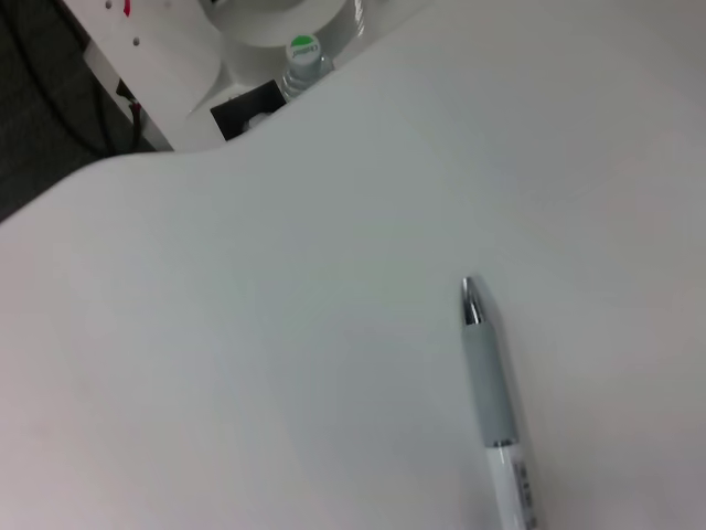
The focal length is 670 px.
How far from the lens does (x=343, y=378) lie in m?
0.229

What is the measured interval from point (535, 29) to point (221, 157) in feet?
0.407

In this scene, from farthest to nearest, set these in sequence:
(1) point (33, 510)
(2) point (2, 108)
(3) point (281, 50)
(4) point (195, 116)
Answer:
(2) point (2, 108) → (4) point (195, 116) → (3) point (281, 50) → (1) point (33, 510)

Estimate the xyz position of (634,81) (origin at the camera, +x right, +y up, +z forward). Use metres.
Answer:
(0.099, 0.067, 0.245)

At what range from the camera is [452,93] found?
0.244 meters

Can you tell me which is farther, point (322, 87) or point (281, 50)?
point (281, 50)

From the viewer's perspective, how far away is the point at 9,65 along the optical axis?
1060mm

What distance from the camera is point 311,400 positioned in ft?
0.749

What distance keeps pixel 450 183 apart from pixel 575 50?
2.67 inches

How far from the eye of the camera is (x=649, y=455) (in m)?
0.227

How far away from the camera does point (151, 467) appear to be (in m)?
0.225

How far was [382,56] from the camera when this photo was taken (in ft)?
0.806

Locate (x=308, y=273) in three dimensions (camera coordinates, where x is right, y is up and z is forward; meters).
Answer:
(-0.018, -0.002, 0.234)

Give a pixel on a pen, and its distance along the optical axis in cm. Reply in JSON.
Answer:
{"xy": [493, 407], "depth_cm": 21.9}

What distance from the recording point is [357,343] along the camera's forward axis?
0.231 metres

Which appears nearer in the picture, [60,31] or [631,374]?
[631,374]

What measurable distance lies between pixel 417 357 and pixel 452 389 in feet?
0.053

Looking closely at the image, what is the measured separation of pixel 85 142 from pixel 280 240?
36.38 inches
